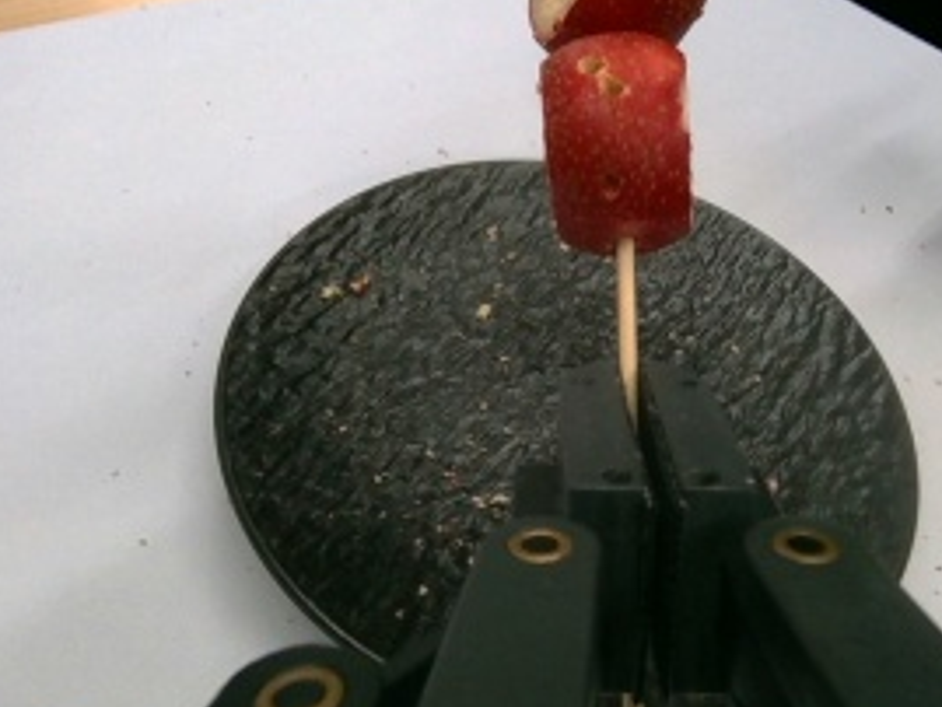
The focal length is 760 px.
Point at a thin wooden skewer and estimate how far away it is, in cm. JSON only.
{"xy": [628, 376], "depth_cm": 10.5}
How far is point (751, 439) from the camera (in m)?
0.240
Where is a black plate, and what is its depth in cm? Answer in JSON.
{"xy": [418, 316], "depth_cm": 24.8}
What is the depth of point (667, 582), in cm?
8.0
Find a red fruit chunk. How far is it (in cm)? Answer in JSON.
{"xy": [614, 75], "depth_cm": 9.6}
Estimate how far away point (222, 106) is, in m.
0.319
